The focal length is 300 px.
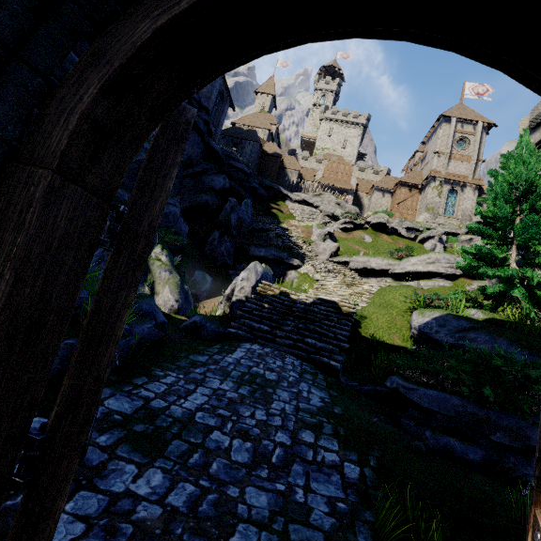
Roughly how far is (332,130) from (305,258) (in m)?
58.6

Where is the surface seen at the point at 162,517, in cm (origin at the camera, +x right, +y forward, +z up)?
(-88, 254, -202)

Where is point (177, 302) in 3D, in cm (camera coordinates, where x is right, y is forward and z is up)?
(-393, 1285, -135)

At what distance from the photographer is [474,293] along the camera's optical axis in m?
11.7

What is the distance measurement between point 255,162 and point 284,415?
43.1 m

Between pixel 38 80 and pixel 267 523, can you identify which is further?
pixel 267 523

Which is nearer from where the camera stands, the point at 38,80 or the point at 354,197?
the point at 38,80

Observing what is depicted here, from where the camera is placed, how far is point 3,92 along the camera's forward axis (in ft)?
3.75

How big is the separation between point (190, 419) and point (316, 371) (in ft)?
14.3

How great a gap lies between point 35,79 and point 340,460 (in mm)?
4847

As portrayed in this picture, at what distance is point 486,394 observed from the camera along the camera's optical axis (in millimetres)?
5186

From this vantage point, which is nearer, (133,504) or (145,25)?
(145,25)

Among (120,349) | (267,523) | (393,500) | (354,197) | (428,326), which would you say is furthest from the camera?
(354,197)

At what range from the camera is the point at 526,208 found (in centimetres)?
1216

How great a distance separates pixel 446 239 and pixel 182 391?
35.5 m

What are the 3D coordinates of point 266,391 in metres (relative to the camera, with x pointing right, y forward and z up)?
(-0.08, 5.81, -2.29)

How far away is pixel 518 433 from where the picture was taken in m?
4.99

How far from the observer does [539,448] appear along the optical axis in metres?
2.32

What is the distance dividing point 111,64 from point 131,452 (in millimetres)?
3498

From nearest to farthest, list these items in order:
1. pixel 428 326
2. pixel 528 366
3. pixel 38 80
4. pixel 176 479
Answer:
pixel 38 80
pixel 176 479
pixel 528 366
pixel 428 326

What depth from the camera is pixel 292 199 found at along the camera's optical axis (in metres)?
37.9

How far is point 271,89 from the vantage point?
186 feet

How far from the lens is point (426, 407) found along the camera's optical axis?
6.06 metres
